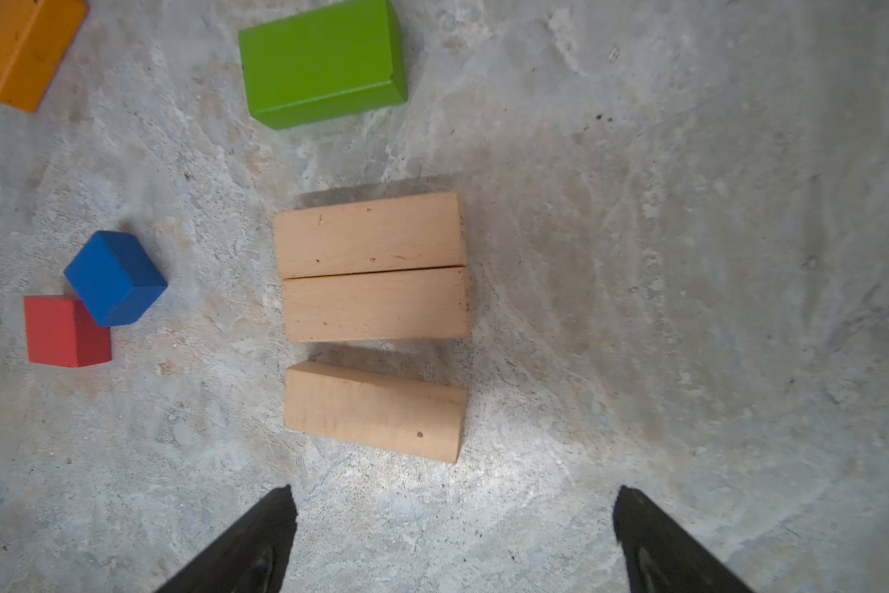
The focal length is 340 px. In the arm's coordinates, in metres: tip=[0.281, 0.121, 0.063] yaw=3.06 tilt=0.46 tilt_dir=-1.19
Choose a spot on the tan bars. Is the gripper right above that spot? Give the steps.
Tan bars: at (371, 304)
Where the gripper would land: (474, 435)
Gap right in the picture: about -0.037 m
Gap up in the picture: about 0.052 m
Picture right, in the arm's axes = (cos(yaw), sin(yaw)) = (cos(3.06), sin(3.06)) = (-0.997, 0.082)
Picture up, in the arm's axes = (-sin(yaw), cos(yaw)) = (-0.082, -0.997)
Move = gap right * picture right + gap up * picture up = -0.037 * (-0.997, 0.082) + 0.052 * (-0.082, -0.997) = (0.033, -0.055) m
Target = tip + move = (0.281, 0.121) + (0.033, -0.055) = (0.314, 0.066) m
Distance to move = sqrt(0.033^2 + (-0.055)^2) = 0.064 m
Lined up (within 0.02 m)? 0.064 >= 0.02, so no
